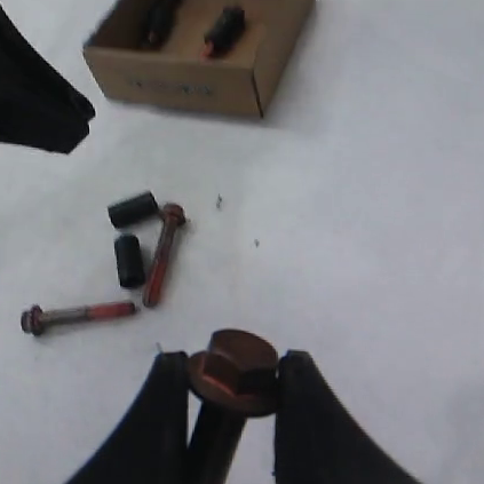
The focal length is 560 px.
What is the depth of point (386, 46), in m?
0.46
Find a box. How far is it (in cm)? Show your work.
Position in the image: (201, 82)
Endpoints: (84, 46), (294, 46)
Size in the image = 294 - 84 = 210 px
Physical size: about 17.1 cm
Distance = focal length * physical size / size in the image = 560 * 17.1 / 210 = 45.6 cm
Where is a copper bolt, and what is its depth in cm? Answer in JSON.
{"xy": [213, 450], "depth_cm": 10.3}
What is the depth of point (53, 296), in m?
0.39
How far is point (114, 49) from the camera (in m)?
0.48
